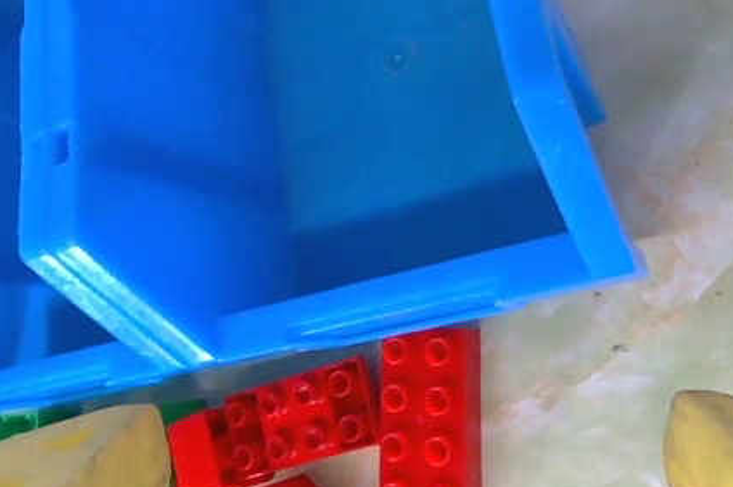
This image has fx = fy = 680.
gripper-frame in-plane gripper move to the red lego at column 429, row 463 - Right: 0.007 m, then down: 0.114 m
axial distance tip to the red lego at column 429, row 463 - 0.094 m
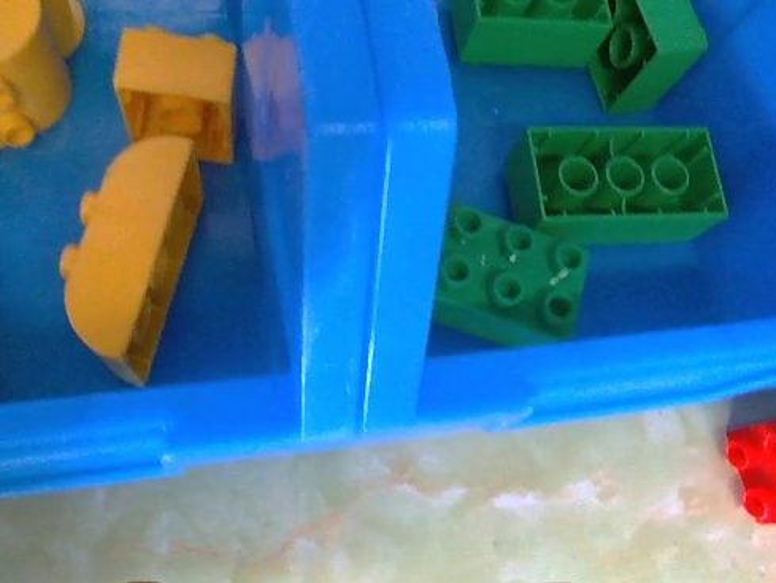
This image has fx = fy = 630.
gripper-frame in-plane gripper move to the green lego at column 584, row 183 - Right: 0.073 m, then up: 0.031 m
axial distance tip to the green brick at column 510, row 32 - 0.169 m
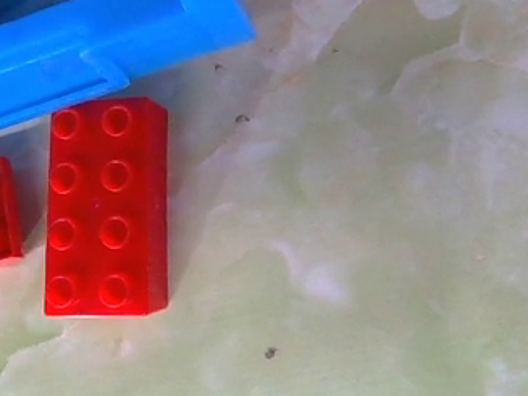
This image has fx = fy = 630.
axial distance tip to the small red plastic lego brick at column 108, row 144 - 0.096 m
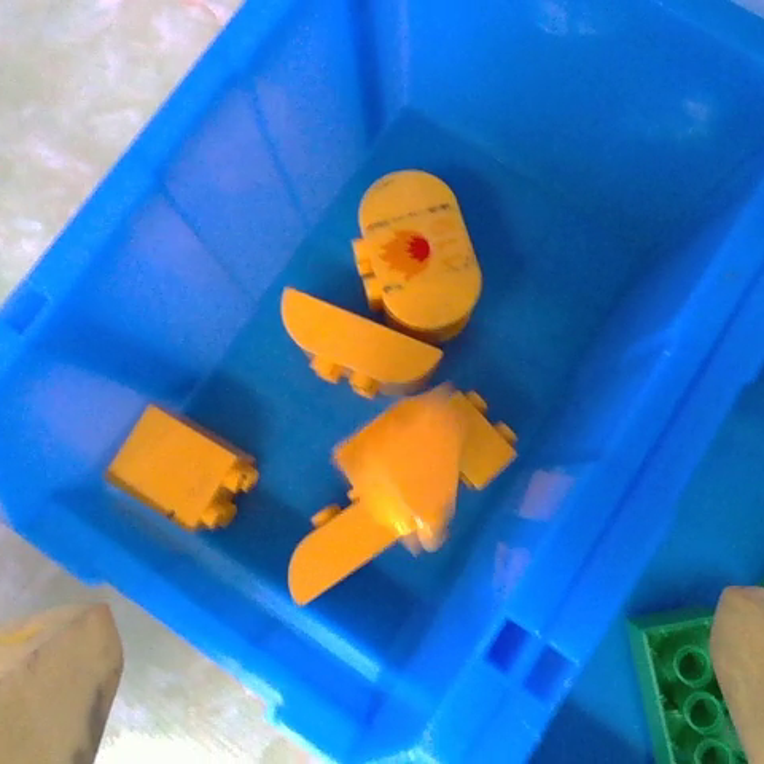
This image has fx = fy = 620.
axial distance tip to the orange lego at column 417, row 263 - 0.161 m
